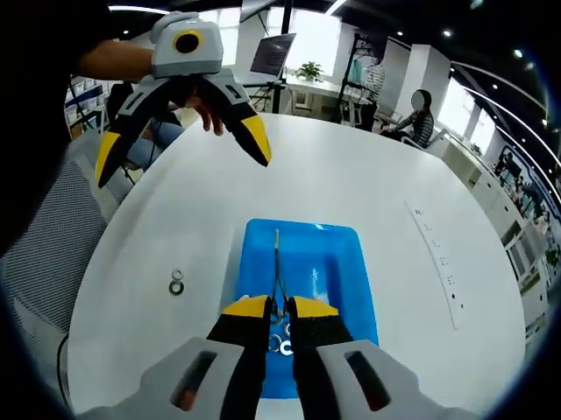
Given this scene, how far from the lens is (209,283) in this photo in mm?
189

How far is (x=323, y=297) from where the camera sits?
7.59 inches

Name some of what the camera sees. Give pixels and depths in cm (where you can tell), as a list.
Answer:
- blue container (338,262): 21.7 cm
- tweezers (276,262)

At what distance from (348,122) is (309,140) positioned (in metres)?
1.943

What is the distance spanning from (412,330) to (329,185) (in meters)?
0.292

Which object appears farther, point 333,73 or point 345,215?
point 333,73

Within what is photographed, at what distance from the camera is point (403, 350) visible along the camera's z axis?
14.2 cm

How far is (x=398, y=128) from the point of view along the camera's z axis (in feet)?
5.647

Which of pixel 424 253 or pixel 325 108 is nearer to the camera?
pixel 424 253

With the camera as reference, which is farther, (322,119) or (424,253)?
(322,119)

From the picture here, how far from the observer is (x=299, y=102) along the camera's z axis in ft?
10.441

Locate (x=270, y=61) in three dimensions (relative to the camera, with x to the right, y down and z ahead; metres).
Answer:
(-0.051, -0.691, 0.628)

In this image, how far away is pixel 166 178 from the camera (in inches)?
12.03

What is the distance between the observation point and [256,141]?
15.1 centimetres

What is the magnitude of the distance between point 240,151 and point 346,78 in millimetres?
1630

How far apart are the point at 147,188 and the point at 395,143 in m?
0.876

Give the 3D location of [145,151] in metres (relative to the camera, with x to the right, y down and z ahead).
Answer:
(-0.797, -0.362, 0.819)

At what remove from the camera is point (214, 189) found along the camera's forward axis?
0.299 metres
